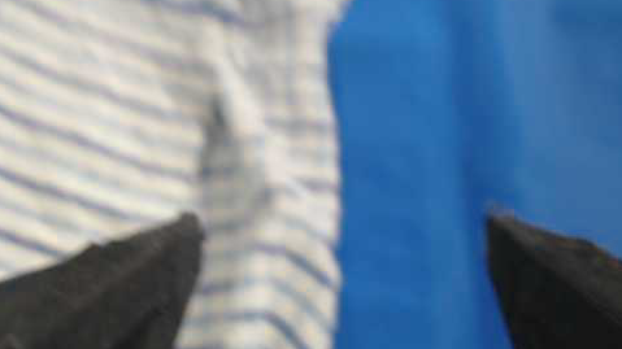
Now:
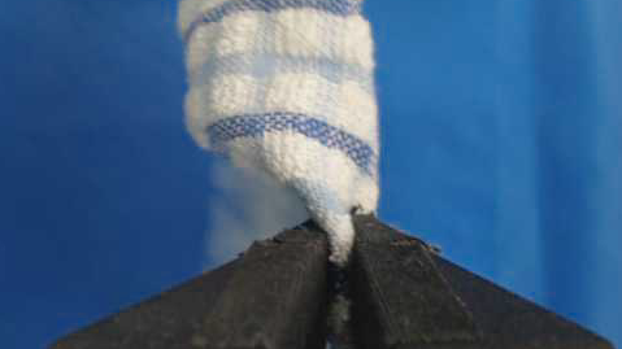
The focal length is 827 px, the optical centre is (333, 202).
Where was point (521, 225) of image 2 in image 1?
[450, 252]
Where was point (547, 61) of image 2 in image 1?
[467, 97]
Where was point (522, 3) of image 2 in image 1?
[441, 44]
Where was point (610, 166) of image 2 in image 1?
[533, 193]
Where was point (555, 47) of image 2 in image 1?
[474, 83]
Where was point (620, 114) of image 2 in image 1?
[539, 144]
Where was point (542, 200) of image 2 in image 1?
[469, 228]
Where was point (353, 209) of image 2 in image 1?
moved
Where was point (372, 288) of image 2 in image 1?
on the gripper
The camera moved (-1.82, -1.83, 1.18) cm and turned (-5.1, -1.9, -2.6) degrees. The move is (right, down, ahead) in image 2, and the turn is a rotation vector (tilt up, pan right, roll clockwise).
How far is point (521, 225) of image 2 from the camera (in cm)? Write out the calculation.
Same point in image 1: (450, 252)
Lens distortion: small
With the camera's turn undone = (450, 252) rotated by (5.1, 1.9, 2.6) degrees = (477, 184)
Shift in x = 477 - 521 = -44 px
Pixels from centre = 477 - 333 = 144 px
Depth = (focal length · move right - pixels from centre · move ahead) / shift = (827 · (-1.82) - 144 · 1.18) / (-44) = (-1505.14 - 169.92) / (-44) = -1675.06 / (-44) = 38.1 cm
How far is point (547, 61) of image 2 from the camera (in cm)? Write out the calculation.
Same point in image 1: (467, 97)
Lens distortion: small
With the camera's turn undone = (467, 97) rotated by (5.1, 1.9, 2.6) degrees = (504, 27)
Shift in x = 504 - 547 = -43 px
Pixels from centre = 504 - 333 = 171 px
Depth = (focal length · move right - pixels from centre · move ahead) / shift = (827 · (-1.82) - 171 · 1.18) / (-43) = (-1505.14 - 201.78) / (-43) = -1706.92 / (-43) = 39.7 cm
